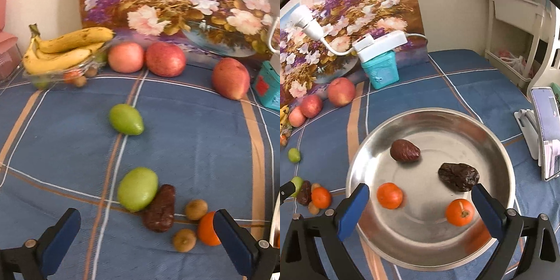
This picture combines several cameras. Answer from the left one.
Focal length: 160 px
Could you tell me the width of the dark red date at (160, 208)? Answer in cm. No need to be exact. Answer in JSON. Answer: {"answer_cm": 3}
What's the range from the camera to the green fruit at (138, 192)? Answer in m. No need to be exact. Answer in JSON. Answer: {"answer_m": 0.16}
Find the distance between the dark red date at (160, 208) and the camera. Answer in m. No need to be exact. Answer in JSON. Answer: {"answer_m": 0.16}
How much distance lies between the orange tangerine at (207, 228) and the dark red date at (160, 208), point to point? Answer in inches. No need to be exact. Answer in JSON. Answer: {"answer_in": 2}
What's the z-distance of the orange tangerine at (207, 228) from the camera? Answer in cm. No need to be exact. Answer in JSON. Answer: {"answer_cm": 15}
